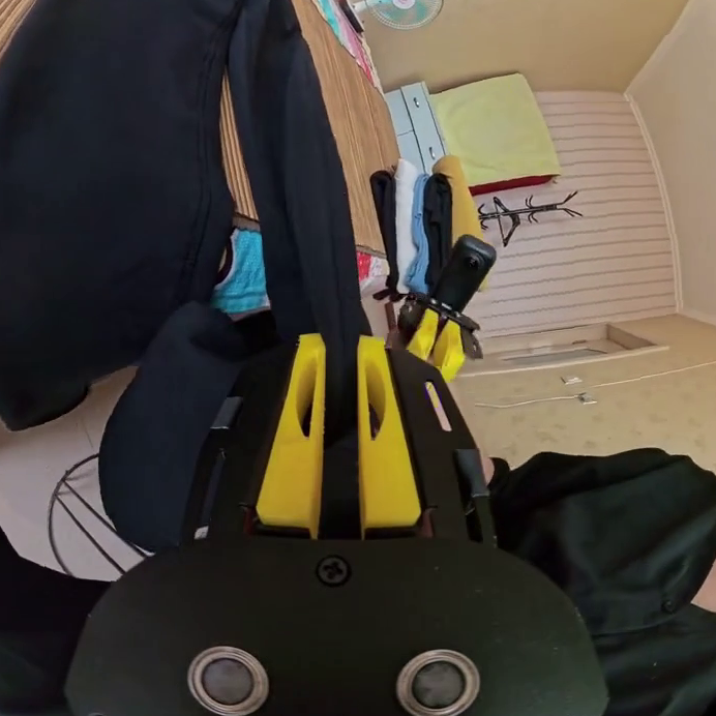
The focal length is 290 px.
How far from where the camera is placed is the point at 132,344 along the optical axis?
0.174m

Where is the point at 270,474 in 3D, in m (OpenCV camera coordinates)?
(-0.022, 0.030, 0.070)

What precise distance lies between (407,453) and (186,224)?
0.201 metres

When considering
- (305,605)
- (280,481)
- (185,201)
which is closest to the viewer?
(305,605)

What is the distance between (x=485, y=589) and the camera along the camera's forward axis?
0.044 m

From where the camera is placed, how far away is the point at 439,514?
63 millimetres

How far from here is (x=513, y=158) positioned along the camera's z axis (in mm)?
1808

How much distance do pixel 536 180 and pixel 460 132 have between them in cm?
74.1

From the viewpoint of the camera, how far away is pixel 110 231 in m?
0.121

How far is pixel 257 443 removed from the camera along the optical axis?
77 millimetres

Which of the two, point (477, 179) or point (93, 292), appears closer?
point (93, 292)

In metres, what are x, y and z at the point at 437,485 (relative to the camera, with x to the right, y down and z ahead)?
(0.020, 0.033, 0.070)

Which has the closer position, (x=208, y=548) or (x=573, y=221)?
(x=208, y=548)

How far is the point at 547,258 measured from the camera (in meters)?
2.217

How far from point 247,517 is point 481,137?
2716 mm

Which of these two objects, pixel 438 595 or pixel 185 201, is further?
pixel 185 201

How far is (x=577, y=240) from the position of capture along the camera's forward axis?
2096 millimetres

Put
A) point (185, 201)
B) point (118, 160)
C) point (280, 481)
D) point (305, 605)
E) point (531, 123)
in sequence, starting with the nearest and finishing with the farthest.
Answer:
point (305, 605), point (280, 481), point (118, 160), point (185, 201), point (531, 123)

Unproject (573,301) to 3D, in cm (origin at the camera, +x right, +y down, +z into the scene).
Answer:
(201.7, -50.0, 227.5)

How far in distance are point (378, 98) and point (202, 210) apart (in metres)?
1.335

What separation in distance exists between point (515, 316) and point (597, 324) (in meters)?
0.879

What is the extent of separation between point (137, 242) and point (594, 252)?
10.380 ft

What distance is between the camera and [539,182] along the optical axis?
6.317ft
